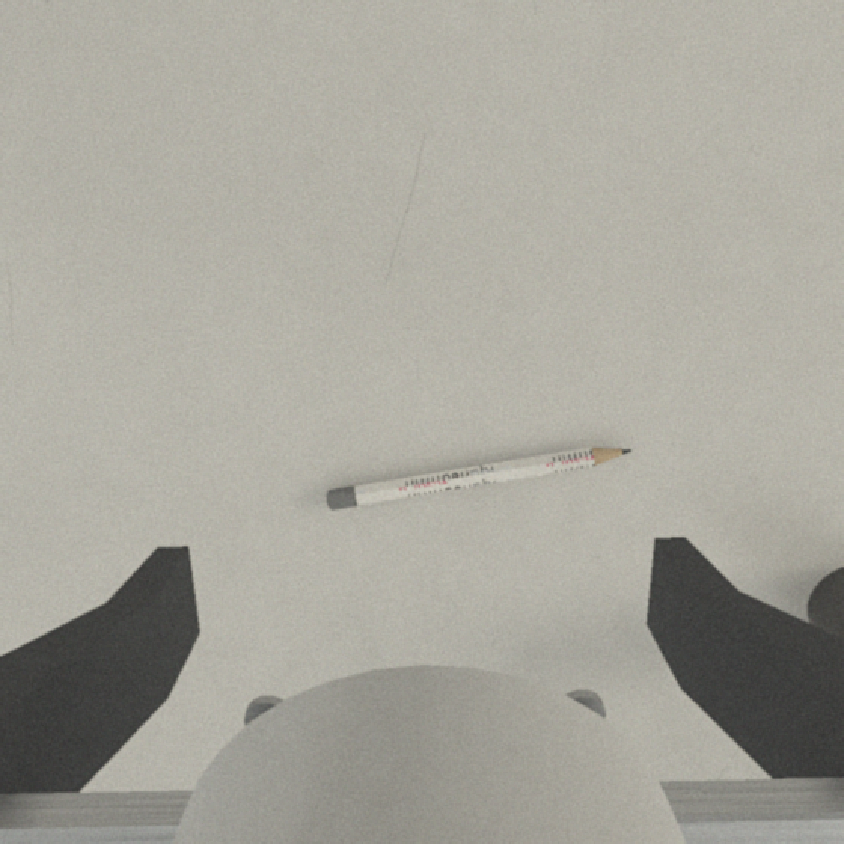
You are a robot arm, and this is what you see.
[request] What is the lateral distance, with direction, from the gripper tips to the pencil seen at (469,477) in centimetres? Format: JSON Use signs: + is right.
[reply] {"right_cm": 1.7}
[request] distance left right from fingers to point (437,308) in centimetres? Format: JSON Use signs: + is right.
[reply] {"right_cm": 0.6}
[request] Relative to my fingertips, how far to the side is point (537,106) in centimetres? Format: JSON Count right as positive.
[reply] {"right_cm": 3.5}
[request] How much more must the gripper move forward for its fingers to be level with point (537,106) in centimetres? Format: JSON
[reply] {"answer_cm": 10.4}
[request] Work out how far the gripper fingertips are from point (41,41). Measure in centimetres. Format: JSON
[reply] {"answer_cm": 19.0}
[request] Determine the vertical component, in the gripper camera image, of point (437,308)'s offset from the gripper's pointing line. Measure in centimetres. Format: JSON Positive means up.
[reply] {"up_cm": 3.8}
